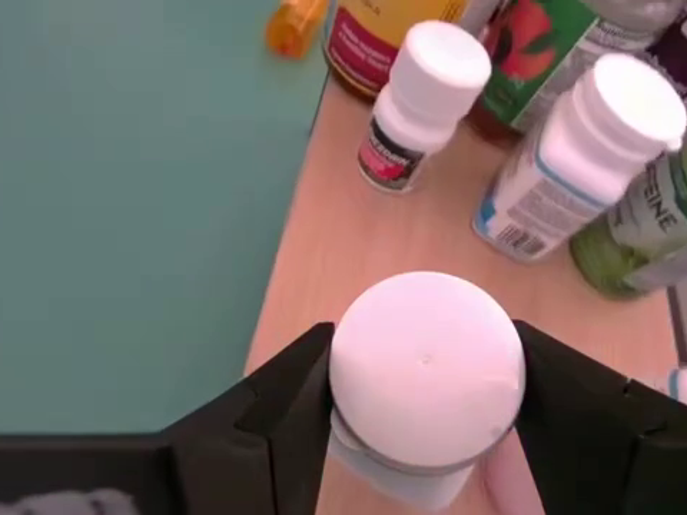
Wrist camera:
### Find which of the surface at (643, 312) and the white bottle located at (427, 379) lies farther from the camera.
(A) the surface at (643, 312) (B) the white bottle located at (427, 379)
A

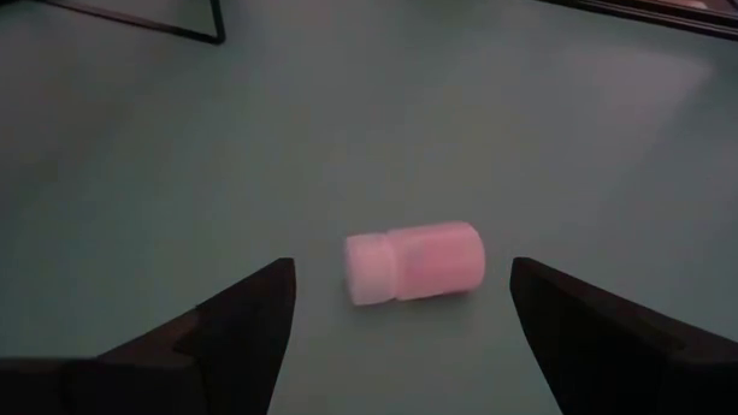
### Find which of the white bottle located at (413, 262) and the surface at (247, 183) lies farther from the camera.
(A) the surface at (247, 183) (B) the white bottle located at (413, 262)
A

